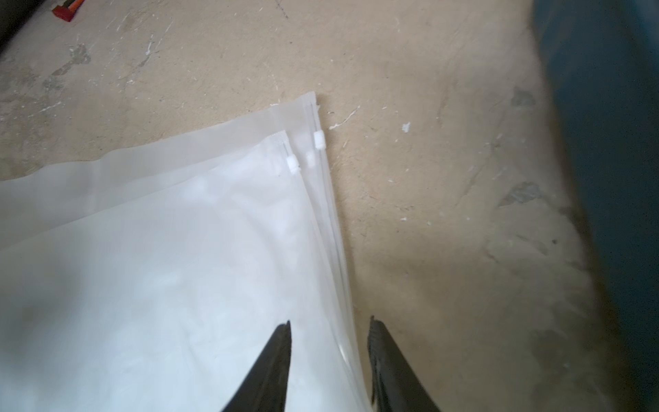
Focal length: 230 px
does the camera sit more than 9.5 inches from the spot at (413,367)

No

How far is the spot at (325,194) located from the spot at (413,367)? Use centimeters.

10.8 centimeters

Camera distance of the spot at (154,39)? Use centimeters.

23.5 centimeters

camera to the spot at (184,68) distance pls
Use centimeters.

21.8 centimeters

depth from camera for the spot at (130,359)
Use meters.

0.144 meters

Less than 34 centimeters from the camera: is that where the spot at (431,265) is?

Yes

